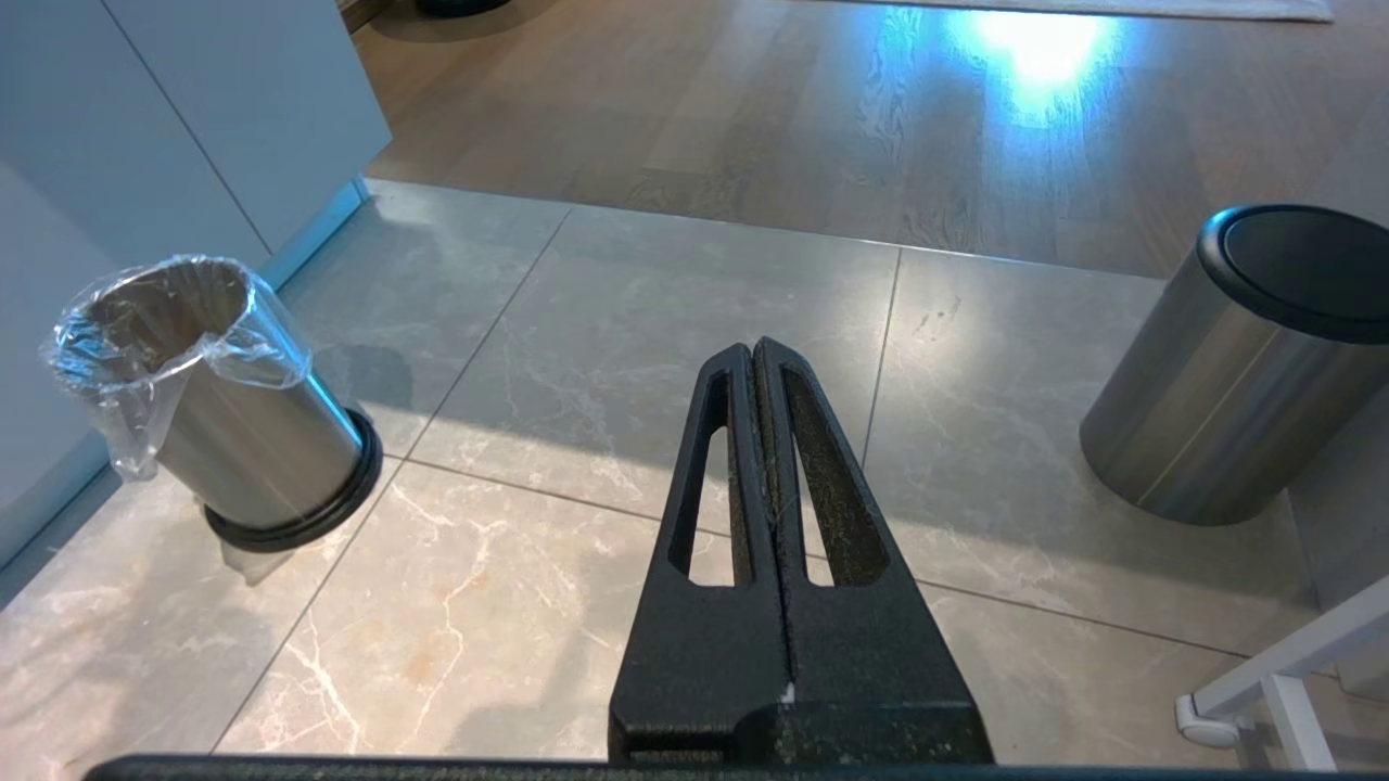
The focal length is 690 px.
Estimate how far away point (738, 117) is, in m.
1.438
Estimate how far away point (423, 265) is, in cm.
119.0
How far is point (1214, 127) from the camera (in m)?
1.333
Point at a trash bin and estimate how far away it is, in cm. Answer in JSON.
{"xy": [216, 402], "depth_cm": 69.7}
